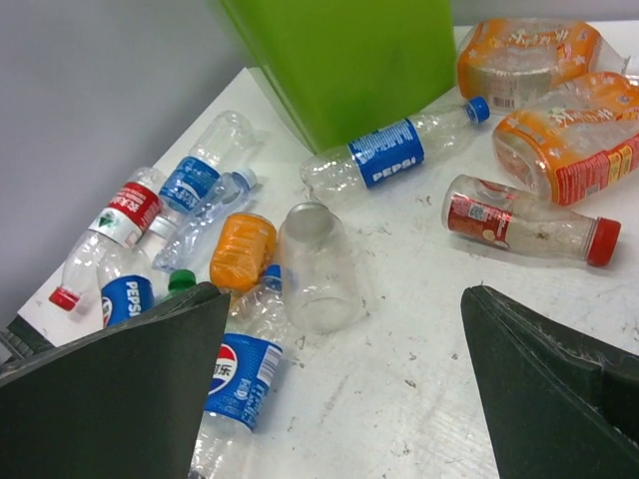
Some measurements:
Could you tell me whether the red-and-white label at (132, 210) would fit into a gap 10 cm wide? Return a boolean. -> True
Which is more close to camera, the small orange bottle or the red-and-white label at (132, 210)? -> The small orange bottle.
